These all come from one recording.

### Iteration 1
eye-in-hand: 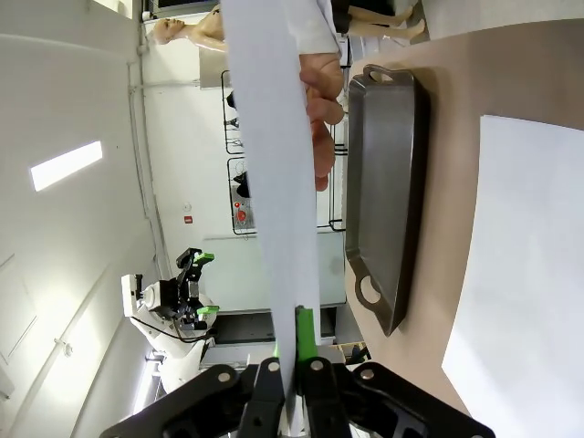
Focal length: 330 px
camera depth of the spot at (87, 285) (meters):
2.46
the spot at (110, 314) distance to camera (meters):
2.78
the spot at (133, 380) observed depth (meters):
3.02
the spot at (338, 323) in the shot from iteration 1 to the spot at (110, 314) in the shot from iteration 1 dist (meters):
3.58

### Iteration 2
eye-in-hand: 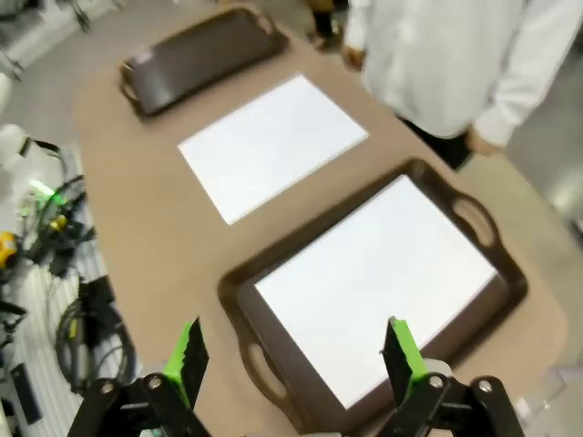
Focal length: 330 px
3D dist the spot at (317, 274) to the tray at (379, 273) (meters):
0.09
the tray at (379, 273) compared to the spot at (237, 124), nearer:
tray at (379, 273)
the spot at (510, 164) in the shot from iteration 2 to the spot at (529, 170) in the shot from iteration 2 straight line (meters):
0.13

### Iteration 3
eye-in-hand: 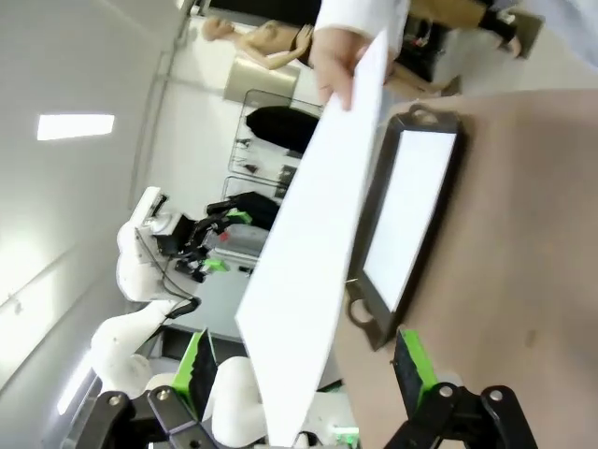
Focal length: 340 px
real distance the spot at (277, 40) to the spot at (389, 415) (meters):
1.91
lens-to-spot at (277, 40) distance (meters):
1.73
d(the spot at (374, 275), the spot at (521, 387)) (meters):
0.41
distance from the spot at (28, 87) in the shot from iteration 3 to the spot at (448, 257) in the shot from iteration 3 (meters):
2.41

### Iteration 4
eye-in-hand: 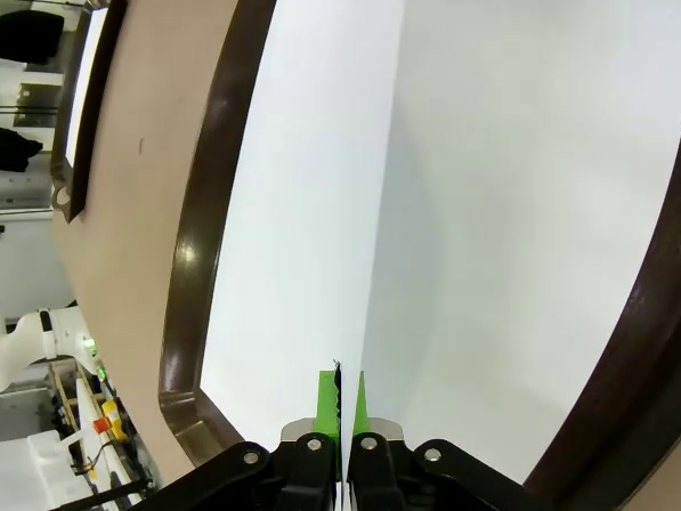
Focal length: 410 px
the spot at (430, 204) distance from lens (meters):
0.16
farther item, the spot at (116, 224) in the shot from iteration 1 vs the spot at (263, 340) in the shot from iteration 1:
spot at (263, 340) in the shot from iteration 1
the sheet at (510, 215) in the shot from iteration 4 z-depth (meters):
0.14
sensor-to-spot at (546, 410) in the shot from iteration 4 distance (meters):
0.13
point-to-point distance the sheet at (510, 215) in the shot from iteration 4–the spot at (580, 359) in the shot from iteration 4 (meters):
0.06
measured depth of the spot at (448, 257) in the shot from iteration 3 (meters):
0.42
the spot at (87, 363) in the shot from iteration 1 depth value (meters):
2.17
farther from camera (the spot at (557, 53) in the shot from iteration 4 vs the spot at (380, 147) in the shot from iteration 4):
spot at (380, 147) in the shot from iteration 4
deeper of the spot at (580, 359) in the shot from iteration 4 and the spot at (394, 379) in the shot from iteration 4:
spot at (394, 379) in the shot from iteration 4
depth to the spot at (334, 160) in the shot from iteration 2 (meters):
0.55
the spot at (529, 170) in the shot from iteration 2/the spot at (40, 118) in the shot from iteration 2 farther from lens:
spot at (40, 118) in the shot from iteration 2
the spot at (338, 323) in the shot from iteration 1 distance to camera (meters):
5.24
